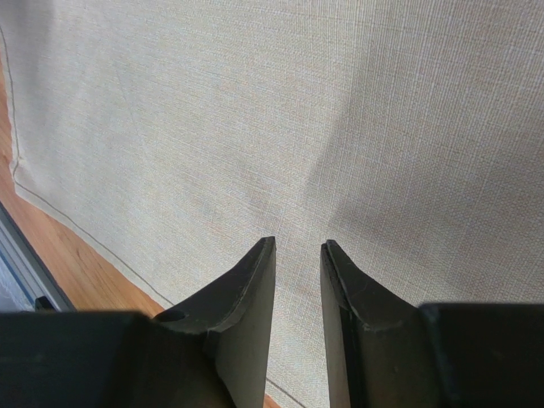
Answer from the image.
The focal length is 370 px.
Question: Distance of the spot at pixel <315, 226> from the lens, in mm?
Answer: Roughly 179 mm.

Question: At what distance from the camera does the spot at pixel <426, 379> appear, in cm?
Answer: Roughly 3.3 cm from the viewpoint.

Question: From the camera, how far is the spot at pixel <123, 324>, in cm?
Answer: The camera is 3.4 cm from the spot at pixel <123, 324>.

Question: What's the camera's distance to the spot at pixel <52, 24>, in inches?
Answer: Close to 11.9 in.

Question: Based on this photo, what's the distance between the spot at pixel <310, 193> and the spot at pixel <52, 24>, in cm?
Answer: Straight line: 26.8 cm.

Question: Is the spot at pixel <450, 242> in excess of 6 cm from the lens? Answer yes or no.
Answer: yes

